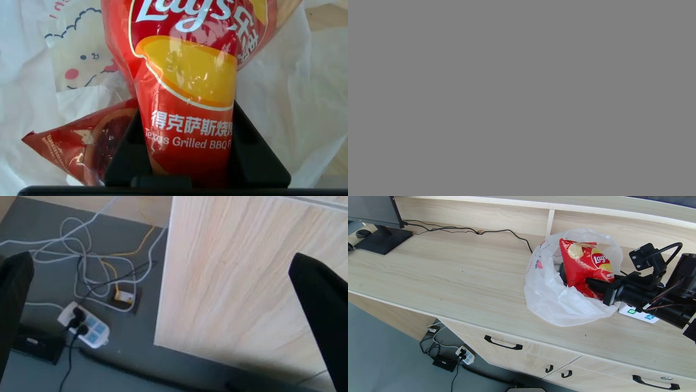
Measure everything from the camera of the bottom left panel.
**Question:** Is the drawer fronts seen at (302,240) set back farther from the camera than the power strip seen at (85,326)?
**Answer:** no

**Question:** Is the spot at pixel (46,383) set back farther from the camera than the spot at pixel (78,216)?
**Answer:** no

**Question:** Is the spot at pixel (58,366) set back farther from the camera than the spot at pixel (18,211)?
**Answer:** no

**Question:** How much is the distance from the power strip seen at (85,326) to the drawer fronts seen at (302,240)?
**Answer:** about 74.0 centimeters

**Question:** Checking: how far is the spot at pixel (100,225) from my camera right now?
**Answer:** about 119.6 centimeters

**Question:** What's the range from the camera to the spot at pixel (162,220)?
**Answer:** about 118.8 centimeters

